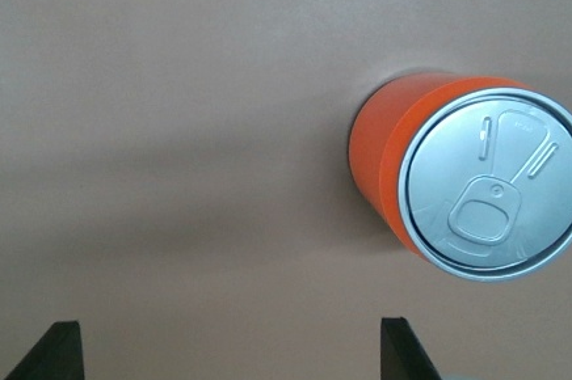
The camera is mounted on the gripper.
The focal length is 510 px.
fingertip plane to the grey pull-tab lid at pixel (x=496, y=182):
0.254 metres
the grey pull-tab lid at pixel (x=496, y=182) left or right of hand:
Right
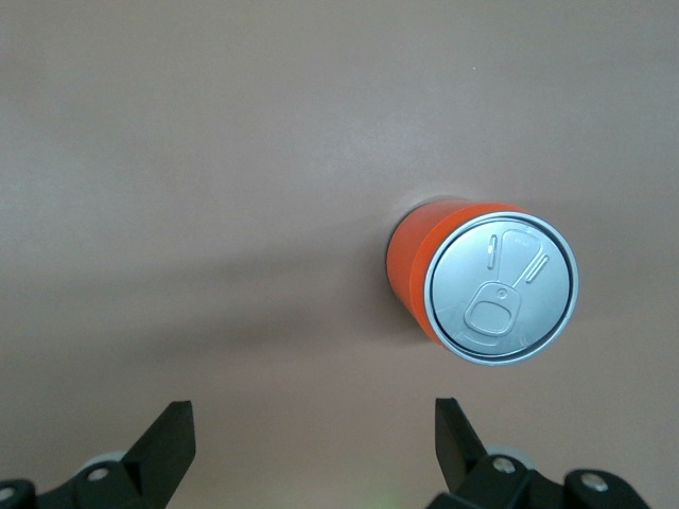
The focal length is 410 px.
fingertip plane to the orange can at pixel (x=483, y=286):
0.262 metres
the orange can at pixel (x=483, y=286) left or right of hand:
Right
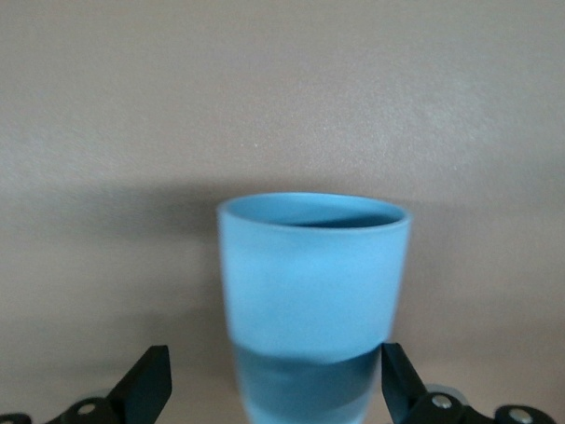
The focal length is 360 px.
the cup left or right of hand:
Right
